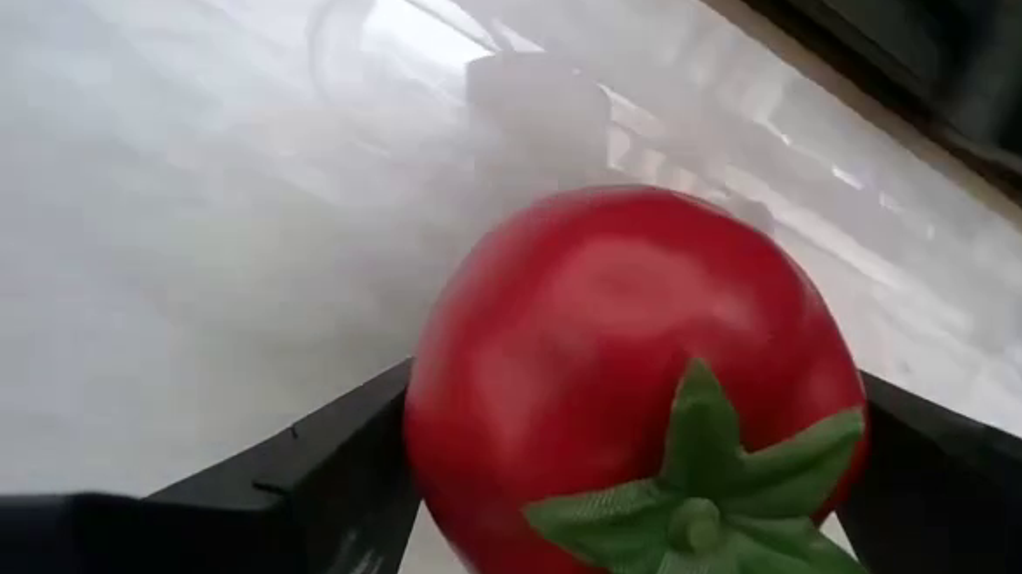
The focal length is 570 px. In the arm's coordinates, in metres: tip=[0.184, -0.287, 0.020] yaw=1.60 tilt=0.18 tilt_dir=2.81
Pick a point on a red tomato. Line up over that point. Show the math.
Red tomato: at (637, 386)
Going straight down, the gripper lands at: (613, 379)
Gap right in the picture ≈ -0.005 m, ignoring height (the point only appears right of the landing spot because of the viewpoint)
Gap up in the picture ≈ 0.015 m
Picture right, in the arm's axes = (cos(yaw), sin(yaw)) = (cos(1.60), sin(1.60)) = (-0.029, 1.000)
Picture up, in the arm's axes = (-sin(yaw), cos(yaw)) = (-1.000, -0.029)
Move = gap right * picture right + gap up * picture up = -0.005 * (-0.029, 1.000) + 0.015 * (-1.000, -0.029) = (-0.015, -0.005) m
New position = tip + move = (0.184, -0.287) + (-0.015, -0.005) = (0.169, -0.292) m
Length of the move = sqrt((-0.015)^2 + (-0.005)^2) = 0.016 m
Lined up to begin with (within 0.02 m)? 0.016 < 0.02, so yes
